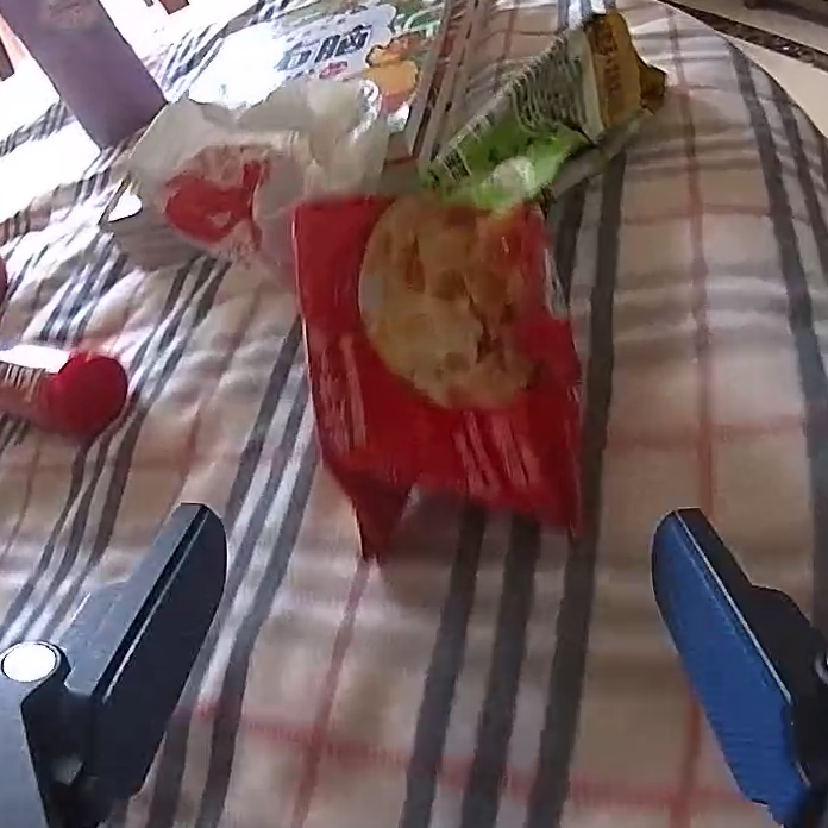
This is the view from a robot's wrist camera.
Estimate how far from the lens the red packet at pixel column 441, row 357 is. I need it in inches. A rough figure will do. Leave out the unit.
6
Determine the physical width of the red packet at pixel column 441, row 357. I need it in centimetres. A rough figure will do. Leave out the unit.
6
